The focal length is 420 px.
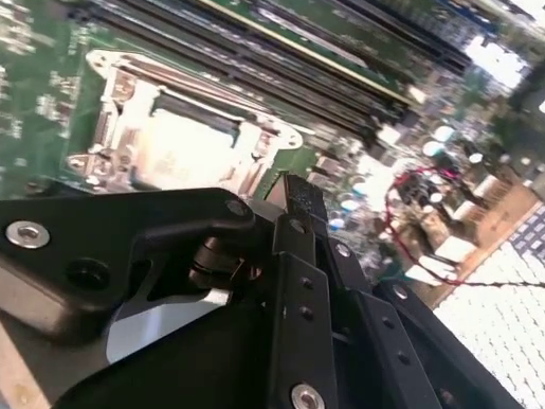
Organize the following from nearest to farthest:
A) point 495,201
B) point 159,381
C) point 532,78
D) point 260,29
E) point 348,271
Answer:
point 159,381 < point 348,271 < point 260,29 < point 532,78 < point 495,201

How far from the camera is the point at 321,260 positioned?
0.394 feet

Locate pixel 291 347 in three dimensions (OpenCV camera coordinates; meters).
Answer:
(0.003, 0.024, 0.070)

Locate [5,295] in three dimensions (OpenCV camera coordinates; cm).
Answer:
(-4.2, 1.4, 6.5)

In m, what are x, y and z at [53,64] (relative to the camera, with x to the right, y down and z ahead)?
(-0.095, -0.061, 0.184)

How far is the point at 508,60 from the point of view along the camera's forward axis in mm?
193

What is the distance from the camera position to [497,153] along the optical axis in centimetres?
21.9

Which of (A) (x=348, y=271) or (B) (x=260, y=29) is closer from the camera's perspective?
(A) (x=348, y=271)

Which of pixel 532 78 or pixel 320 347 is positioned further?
pixel 532 78

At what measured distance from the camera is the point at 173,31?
174 millimetres

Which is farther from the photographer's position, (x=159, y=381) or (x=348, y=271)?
(x=348, y=271)

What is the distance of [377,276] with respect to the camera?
0.275 metres

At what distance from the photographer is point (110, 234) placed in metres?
0.081

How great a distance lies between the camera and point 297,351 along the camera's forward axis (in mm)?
70

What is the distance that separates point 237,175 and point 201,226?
0.114 metres

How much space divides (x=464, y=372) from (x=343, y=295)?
31mm

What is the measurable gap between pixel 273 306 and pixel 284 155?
14.3cm

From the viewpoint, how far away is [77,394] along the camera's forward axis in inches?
2.18

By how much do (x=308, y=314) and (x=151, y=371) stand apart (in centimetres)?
3.2

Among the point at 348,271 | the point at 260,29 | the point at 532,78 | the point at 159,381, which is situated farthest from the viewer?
the point at 532,78

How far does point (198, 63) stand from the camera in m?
0.184
